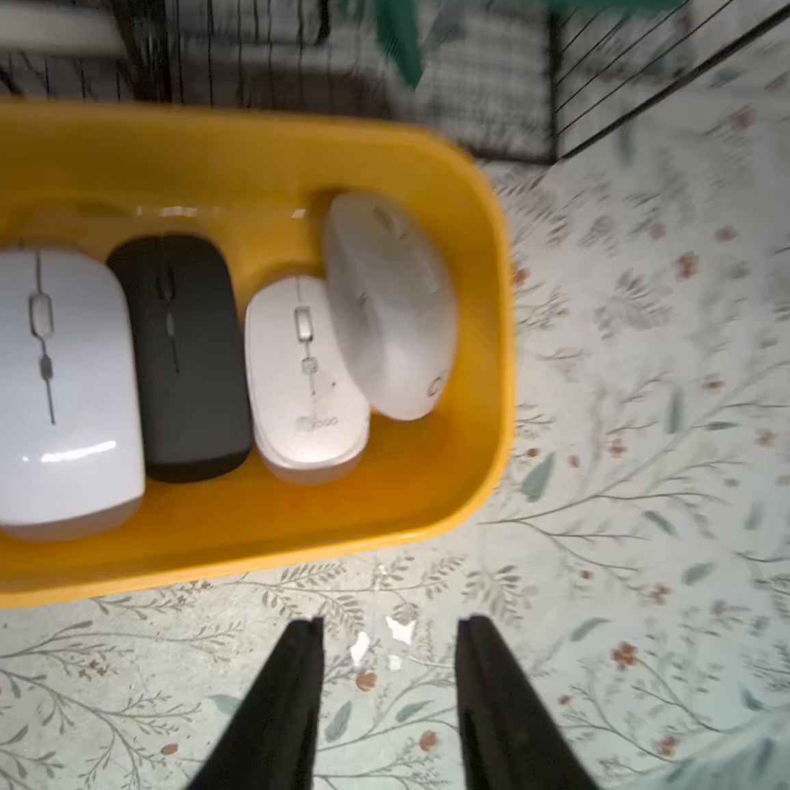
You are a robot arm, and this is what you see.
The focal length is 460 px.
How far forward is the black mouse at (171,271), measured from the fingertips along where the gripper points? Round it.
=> 0.14 metres
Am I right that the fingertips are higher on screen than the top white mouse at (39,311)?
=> no
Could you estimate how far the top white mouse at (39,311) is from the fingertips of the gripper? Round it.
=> 0.17 metres
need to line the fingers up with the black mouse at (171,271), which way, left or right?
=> left
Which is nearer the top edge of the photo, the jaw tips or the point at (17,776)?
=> the jaw tips
